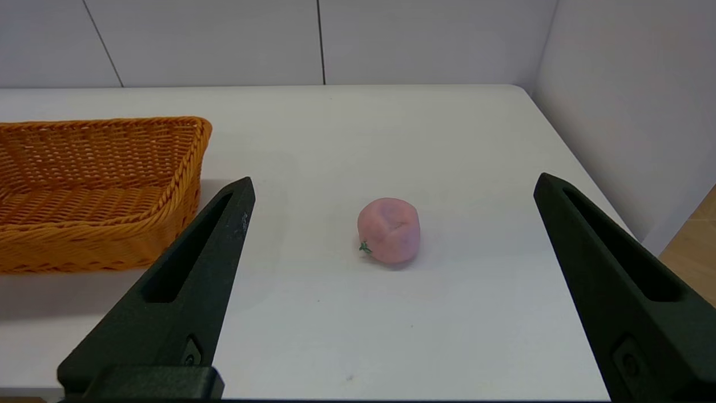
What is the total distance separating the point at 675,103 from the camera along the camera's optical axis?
0.438m

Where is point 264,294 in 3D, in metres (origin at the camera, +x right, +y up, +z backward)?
(-0.095, -0.093, -0.363)

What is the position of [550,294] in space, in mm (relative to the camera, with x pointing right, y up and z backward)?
(195, -94, -376)

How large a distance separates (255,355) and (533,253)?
31.3 cm

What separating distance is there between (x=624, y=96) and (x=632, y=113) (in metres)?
0.029

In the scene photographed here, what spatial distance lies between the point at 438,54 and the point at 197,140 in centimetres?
48.1

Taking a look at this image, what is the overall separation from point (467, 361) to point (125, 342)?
31.3 centimetres

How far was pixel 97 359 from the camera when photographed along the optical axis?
60 mm

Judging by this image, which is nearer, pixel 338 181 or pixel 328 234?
pixel 328 234

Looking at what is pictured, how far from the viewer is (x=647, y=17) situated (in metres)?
0.476

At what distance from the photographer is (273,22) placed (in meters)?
0.645

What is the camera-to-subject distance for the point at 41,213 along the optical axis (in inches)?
17.05

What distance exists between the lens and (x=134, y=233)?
12.59 inches

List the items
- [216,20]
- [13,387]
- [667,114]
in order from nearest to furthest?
[13,387] → [667,114] → [216,20]

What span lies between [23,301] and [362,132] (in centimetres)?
49.1

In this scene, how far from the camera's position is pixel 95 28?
2.081 feet

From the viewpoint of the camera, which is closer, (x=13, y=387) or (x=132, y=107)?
(x=13, y=387)

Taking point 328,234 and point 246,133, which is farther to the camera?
point 246,133

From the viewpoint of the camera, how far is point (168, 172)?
1.562 feet

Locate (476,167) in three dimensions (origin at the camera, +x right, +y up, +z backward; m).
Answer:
(0.167, 0.048, -0.534)

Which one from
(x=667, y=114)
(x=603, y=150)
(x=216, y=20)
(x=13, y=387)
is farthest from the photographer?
(x=216, y=20)

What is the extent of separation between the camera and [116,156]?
0.459m

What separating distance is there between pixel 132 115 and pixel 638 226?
0.813 m
